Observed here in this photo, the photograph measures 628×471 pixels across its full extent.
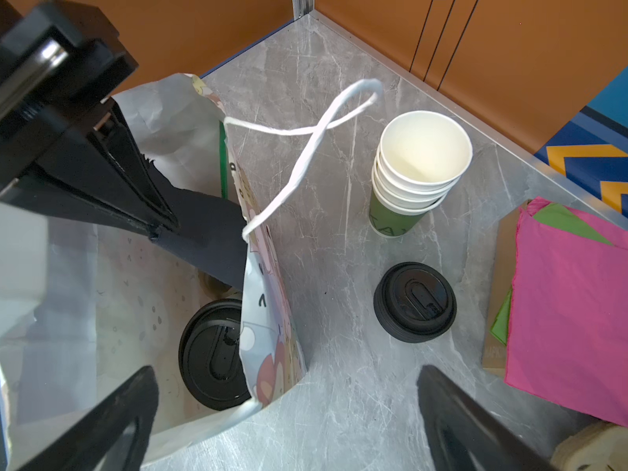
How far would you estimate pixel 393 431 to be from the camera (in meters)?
0.329

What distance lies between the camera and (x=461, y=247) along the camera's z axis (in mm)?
412

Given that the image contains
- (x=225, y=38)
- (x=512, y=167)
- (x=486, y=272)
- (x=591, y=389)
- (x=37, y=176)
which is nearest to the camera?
(x=37, y=176)

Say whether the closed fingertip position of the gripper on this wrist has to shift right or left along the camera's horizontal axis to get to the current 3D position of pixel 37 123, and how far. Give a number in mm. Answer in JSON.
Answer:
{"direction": "left", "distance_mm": 93}

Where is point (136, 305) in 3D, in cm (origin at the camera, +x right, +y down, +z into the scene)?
(-16.1, 5.9, 22.4)

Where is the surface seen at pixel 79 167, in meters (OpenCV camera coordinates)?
(-0.103, -0.028, 0.104)

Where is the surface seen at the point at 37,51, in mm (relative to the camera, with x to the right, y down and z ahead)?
(-97, -61, 81)

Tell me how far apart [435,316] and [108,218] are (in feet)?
1.066

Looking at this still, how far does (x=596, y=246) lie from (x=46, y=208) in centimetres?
52.9

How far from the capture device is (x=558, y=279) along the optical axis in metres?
0.346

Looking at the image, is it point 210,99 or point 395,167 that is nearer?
point 210,99

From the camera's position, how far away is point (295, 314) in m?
0.379

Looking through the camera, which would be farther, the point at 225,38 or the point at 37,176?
the point at 225,38

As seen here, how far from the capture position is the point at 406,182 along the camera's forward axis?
273 millimetres

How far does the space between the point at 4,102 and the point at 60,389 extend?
0.141 meters

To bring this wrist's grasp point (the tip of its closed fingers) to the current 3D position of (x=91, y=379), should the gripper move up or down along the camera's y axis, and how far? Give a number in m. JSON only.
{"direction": "down", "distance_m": 0.038}

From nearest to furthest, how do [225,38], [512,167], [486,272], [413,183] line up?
[413,183] → [486,272] → [512,167] → [225,38]

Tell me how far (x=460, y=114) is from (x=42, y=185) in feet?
1.934

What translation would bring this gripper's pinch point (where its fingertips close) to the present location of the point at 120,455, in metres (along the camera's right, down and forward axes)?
(-0.046, 0.014, -0.021)

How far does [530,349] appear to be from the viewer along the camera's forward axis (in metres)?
0.300

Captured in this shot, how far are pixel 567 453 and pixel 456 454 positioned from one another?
30.0 cm

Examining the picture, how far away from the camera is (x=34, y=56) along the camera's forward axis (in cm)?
8.1

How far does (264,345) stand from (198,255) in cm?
8.6

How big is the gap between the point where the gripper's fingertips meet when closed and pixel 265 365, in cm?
3.3

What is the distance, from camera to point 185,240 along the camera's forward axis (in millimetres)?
171

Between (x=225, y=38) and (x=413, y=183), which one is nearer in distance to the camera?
(x=413, y=183)

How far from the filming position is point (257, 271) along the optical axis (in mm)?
131
